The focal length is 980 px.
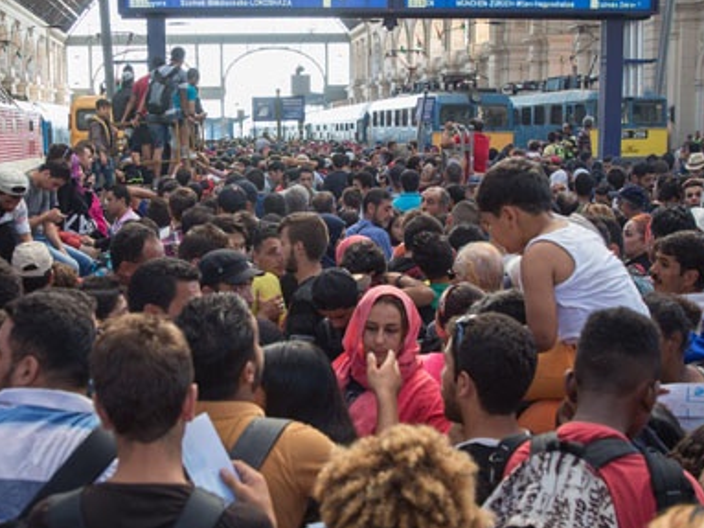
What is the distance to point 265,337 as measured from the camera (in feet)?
14.4

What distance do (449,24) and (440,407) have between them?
54698mm

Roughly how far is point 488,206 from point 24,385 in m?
2.30

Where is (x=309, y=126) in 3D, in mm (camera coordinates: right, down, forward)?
(-2651, -8485, 60244)

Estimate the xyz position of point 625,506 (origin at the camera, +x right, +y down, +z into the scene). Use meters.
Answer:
(0.62, 0.55, 2.25)

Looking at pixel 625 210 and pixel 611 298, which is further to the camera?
pixel 625 210

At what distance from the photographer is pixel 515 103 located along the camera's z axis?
30.6 m

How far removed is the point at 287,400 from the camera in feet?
10.4

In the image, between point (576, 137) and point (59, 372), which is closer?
point (59, 372)

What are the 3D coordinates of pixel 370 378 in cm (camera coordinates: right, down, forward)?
(6, 41, 347)

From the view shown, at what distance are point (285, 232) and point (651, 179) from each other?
27.2 feet

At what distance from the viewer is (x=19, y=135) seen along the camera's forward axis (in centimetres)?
3063

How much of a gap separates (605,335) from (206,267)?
249 centimetres

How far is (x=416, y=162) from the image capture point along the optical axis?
13.6 meters

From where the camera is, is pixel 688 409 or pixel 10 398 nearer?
pixel 10 398

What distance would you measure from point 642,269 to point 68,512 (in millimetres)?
5607

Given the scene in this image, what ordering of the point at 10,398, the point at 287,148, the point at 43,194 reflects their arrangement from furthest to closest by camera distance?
the point at 287,148 → the point at 43,194 → the point at 10,398

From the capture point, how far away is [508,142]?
2675 cm

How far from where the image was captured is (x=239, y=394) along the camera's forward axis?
2.82m

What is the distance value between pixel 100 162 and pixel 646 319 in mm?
10674

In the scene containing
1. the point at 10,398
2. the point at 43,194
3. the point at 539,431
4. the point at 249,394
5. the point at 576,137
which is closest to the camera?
the point at 10,398

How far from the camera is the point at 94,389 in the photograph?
2120 millimetres

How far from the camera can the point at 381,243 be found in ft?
23.7
